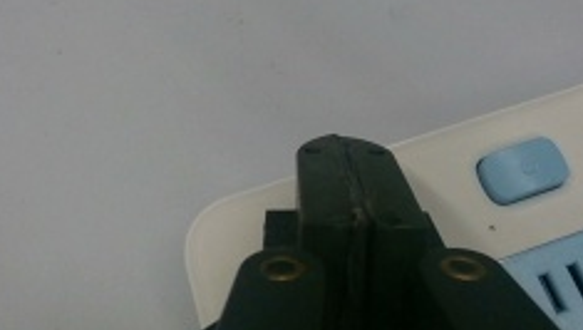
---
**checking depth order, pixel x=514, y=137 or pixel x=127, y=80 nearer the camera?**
pixel x=514, y=137

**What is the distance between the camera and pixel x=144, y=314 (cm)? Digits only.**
13.6

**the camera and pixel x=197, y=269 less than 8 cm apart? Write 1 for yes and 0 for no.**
0

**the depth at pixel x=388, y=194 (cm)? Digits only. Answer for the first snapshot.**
8.2

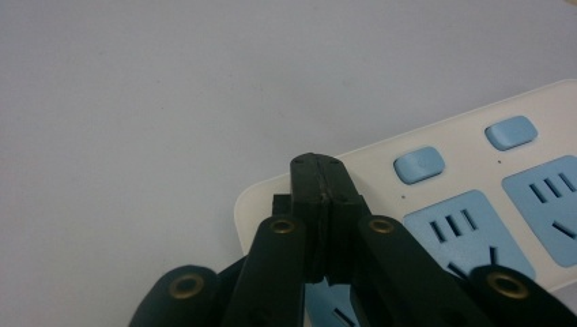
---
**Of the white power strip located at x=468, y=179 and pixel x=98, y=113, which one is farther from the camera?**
pixel x=98, y=113

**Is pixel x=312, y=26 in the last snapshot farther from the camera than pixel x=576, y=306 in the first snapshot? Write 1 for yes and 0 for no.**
1

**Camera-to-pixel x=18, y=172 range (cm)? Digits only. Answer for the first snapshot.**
15.1

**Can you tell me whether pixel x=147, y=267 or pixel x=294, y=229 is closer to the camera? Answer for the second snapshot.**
pixel x=294, y=229

